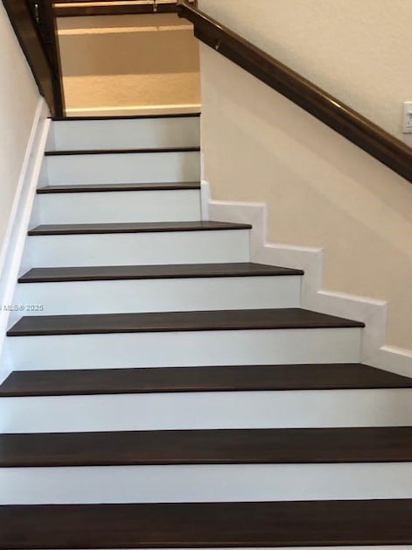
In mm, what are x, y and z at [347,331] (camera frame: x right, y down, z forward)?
(513, 205, 2033)

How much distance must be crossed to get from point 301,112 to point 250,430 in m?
1.17

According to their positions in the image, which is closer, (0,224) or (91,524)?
(91,524)

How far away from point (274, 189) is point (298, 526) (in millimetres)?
1280

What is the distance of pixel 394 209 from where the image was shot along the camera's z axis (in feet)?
6.16

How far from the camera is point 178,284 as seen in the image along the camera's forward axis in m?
2.21

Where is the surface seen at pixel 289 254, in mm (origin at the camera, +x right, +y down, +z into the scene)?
(336, -81, 2264)

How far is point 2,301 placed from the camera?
80.7 inches

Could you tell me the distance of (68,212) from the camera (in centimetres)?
258

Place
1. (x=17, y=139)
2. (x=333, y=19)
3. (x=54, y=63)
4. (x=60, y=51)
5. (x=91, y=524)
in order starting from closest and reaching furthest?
(x=91, y=524)
(x=333, y=19)
(x=17, y=139)
(x=54, y=63)
(x=60, y=51)

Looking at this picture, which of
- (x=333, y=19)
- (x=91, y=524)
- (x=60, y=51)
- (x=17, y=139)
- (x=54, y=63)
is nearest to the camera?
(x=91, y=524)

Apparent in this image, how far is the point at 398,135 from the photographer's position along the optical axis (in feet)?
5.98

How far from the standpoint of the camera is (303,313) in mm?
2172

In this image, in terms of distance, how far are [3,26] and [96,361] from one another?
1435 mm

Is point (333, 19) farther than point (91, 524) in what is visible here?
Yes

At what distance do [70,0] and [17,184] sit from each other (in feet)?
6.42

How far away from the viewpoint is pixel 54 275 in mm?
2254

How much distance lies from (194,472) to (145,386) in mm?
328

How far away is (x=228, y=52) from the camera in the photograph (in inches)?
88.0

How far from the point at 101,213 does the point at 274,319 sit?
98 centimetres

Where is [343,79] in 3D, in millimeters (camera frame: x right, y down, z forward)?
(466, -661, 1952)

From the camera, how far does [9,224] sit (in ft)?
7.37

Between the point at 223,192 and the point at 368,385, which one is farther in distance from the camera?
the point at 223,192
